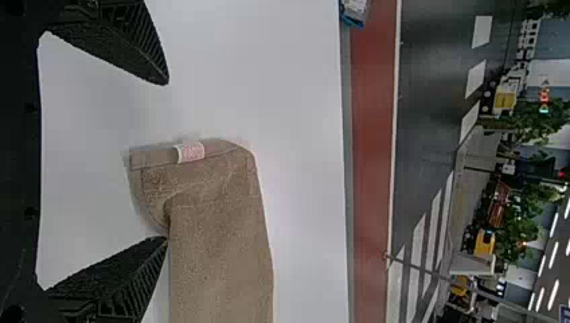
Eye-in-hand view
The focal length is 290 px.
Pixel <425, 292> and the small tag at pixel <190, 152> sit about 6.8 m from each other.
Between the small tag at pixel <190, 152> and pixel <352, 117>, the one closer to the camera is the small tag at pixel <190, 152>.
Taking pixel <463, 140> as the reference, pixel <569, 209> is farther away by 3.3 m.
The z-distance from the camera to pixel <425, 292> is 5.8 m.
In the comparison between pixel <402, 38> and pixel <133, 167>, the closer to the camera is pixel <133, 167>.
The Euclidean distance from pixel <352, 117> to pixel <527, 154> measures 9.5 m.
